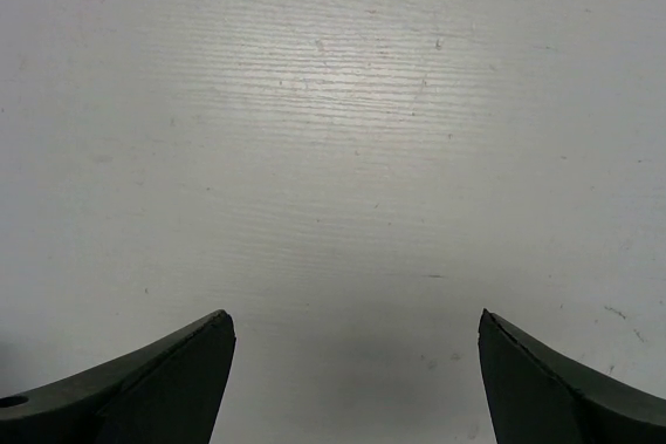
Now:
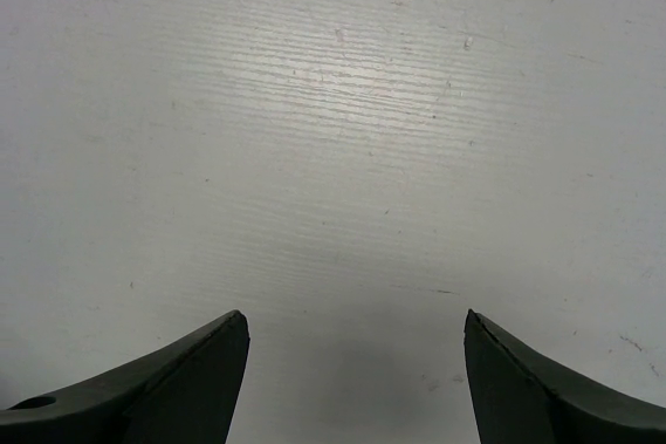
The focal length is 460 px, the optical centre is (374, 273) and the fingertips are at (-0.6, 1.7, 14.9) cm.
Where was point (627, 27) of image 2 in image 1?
[588, 16]
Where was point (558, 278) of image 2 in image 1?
[542, 256]
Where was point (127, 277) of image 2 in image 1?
[141, 283]
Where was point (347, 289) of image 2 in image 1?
[345, 281]
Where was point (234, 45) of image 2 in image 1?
[224, 62]
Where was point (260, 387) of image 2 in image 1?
[268, 376]
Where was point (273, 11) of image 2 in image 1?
[256, 28]
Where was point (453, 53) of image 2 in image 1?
[426, 53]
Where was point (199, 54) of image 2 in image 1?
[192, 73]
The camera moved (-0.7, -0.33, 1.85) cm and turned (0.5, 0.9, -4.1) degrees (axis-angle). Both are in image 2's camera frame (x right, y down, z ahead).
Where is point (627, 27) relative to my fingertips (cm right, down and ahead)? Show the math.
Match in image 1: (588, 16)
Lens distortion: small
Without the rotation = (588, 16) rotated by (-0.5, -0.9, 4.1) degrees = (596, 39)
Shift in x = 596 − 627 = -31 px
Pixels from centre = 596 − 374 = 222 px
Depth = (focal length × move right − pixels from centre × move ahead) / shift = (460 × (-0.7) − 222 × 1.85) / (-31) = (-322 − 410.7) / (-31) = -732.7 / (-31) = 23.6 cm
Right of the camera ≈ 13.2 cm
Down from the camera ≈ -12.8 cm
From the fingertips = (right, down, depth) − fingertips = (13.2, -12.8, 23.6) − (-0.6, 1.7, 14.9) = (13.8, -14.5, 8.7) cm
Between the fingers? no
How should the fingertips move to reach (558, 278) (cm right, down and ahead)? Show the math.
Match in image 1: (542, 256)
Lens distortion: small
Without the rotation = (542, 256) rotated by (-0.5, -0.9, 4.1) degrees = (534, 272)
Shift in x = 534 − 558 = -24 px
Pixels from centre = 534 − 374 = 160 px
Depth = (focal length × move right − pixels from centre × move ahead) / shift = (460 × (-0.7) − 160 × 1.85) / (-24) = (-322 − 296) / (-24) = -618 / (-24) = 25.8 cm
Right of the camera = (x − centre x) × depth / focal length = (558 − 374) × 25.8 / 460 = 10.3 cm
Down from the camera = (y − centre y) × depth / focal length = (278 − 273) × 25.8 / 460 = 0.3 cm
From the fingertips = (right, down, depth) − fingertips = (10.3, 0.3, 25.8) − (-0.6, 1.7, 14.9) = (10.9, -1.4, 10.9) cm
Between the fingers? no
